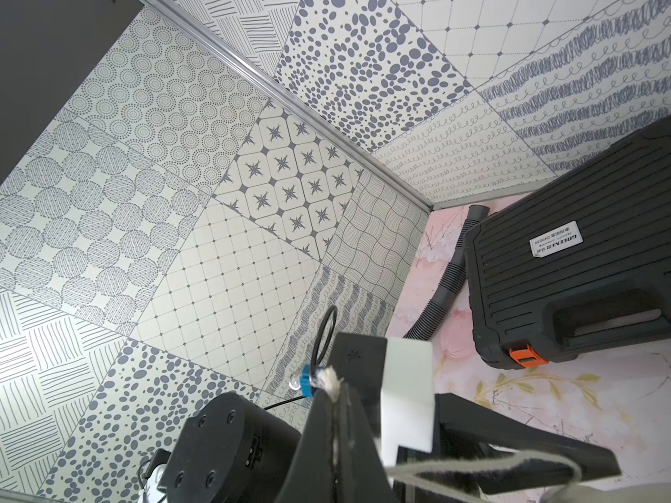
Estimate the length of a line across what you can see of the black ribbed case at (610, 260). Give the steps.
Real size ≈ 28.0 cm
Edges: (594, 157), (624, 345)
Apparent size = √((624 − 594)² + (345 − 157)²) = 190 px
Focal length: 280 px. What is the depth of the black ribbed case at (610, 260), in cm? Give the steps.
Depth = focal length × real size / apparent size = 280 × 28.0 / 190 = 41.3 cm
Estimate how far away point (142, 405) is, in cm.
65.4
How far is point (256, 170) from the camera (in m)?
0.775
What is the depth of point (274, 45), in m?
0.670
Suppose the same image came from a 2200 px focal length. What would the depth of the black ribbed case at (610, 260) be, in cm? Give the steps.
Depth = focal length × real size / apparent size = 2200 × 28.0 / 190 = 324.2 cm
